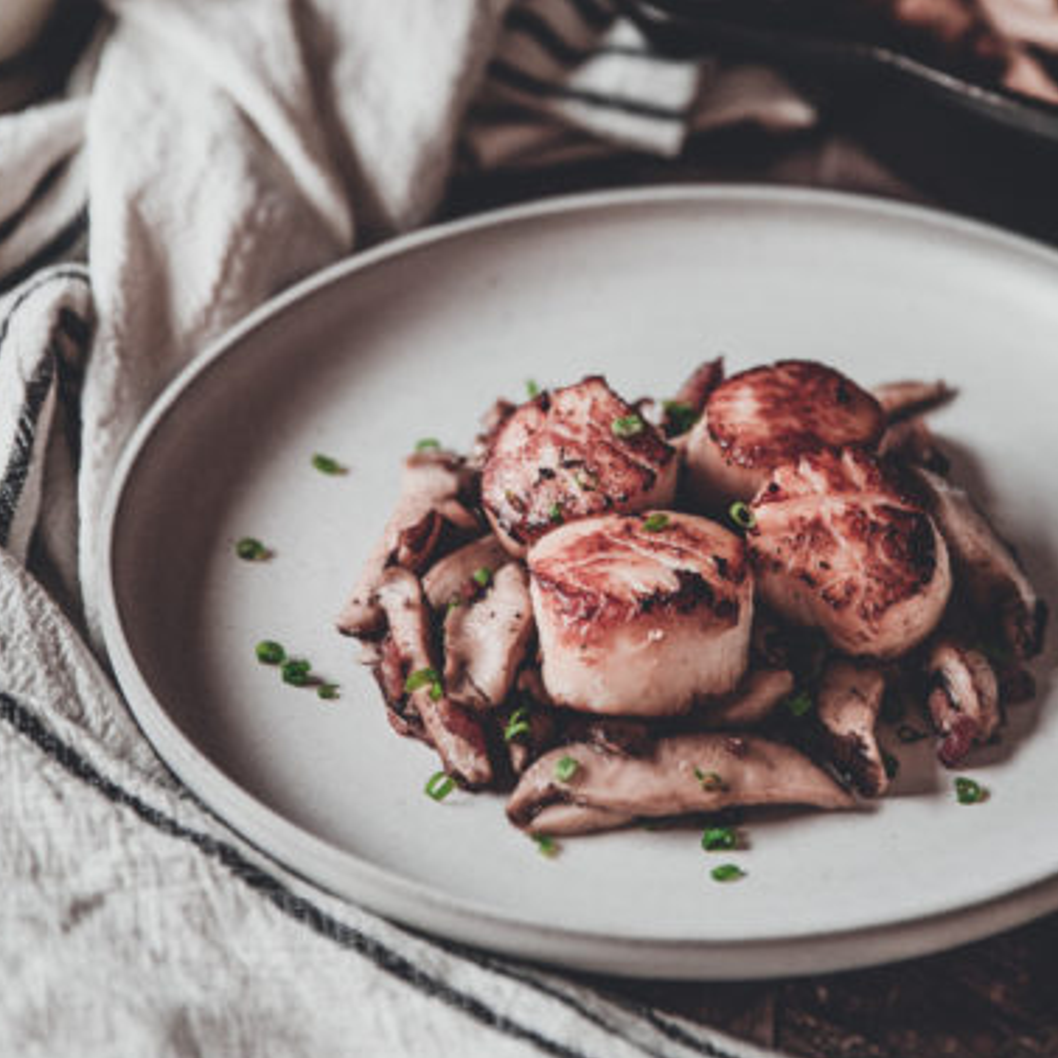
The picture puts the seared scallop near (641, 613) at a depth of 63.3 centimetres.
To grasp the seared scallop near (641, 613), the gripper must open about 3.9 centimetres.
